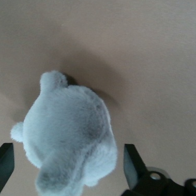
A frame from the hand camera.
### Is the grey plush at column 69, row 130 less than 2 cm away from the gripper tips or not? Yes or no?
No.

